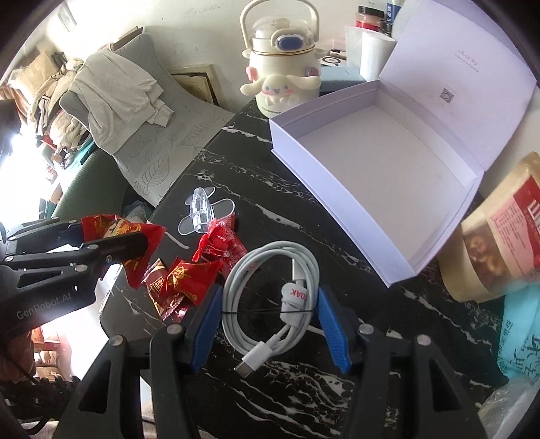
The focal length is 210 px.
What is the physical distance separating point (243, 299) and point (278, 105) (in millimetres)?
231

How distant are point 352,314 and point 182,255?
19.8 centimetres

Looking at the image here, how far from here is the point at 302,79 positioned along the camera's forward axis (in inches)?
7.23

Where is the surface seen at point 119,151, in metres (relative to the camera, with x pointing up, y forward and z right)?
(0.300, 0.568, -0.544)

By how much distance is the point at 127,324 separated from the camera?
0.671 feet

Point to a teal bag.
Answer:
(519,334)

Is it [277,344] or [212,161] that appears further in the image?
[212,161]

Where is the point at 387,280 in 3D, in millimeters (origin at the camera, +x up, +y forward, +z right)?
(-48, 181, 121)

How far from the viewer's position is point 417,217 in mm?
200

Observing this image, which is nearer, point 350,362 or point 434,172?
point 350,362

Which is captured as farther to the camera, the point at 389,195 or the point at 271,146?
the point at 271,146

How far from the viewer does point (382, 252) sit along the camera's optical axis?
165 mm

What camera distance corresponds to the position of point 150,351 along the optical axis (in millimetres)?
59

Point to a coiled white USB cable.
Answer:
[270, 298]

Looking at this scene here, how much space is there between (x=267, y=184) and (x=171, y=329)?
201mm

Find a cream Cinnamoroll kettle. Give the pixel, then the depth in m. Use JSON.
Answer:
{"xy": [279, 68], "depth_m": 0.182}

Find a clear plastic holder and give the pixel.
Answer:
(206, 209)

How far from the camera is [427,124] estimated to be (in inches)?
8.13

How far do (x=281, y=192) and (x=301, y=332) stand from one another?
16.5cm

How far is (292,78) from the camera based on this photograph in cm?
18.5

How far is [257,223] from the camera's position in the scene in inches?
8.97
